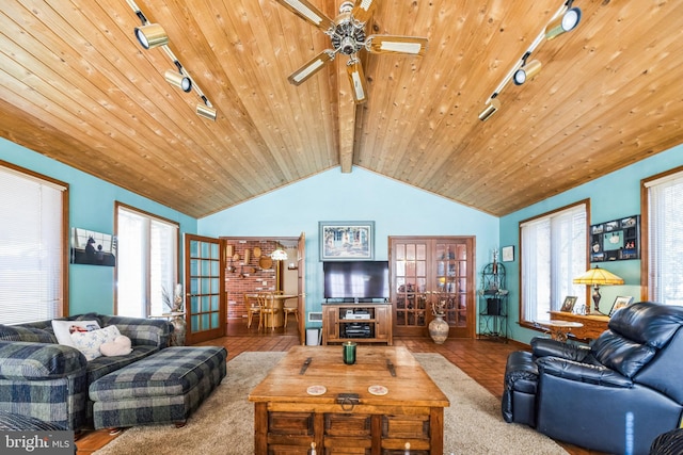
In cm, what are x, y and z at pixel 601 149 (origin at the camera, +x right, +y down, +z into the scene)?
(253, -76, 314)

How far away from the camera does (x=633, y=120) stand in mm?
2621

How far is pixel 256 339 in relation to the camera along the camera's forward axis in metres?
5.82

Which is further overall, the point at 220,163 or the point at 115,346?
the point at 220,163

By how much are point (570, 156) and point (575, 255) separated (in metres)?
1.48

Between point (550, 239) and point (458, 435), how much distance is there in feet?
11.1

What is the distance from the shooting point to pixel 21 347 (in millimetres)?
2215

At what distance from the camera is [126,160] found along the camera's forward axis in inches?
139

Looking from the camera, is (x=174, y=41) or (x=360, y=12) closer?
(x=360, y=12)

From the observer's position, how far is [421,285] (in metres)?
6.04

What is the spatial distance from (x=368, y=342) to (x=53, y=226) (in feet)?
14.8

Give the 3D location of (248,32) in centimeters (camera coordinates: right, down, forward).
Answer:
(-69, -144, 238)

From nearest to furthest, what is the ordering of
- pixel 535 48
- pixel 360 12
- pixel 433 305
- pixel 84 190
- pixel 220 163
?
pixel 360 12 < pixel 535 48 < pixel 84 190 < pixel 220 163 < pixel 433 305

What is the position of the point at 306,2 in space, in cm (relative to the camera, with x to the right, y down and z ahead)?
(-19, -121, 173)

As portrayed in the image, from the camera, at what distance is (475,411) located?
9.09 ft

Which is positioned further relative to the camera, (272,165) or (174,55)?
(272,165)

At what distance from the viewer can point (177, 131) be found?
3307 millimetres

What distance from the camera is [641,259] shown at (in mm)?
3088

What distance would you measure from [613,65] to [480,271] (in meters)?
4.34

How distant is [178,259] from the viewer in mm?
5523

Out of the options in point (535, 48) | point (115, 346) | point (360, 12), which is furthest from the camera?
point (115, 346)

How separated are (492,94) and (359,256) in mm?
3884

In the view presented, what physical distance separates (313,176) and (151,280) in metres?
3.23
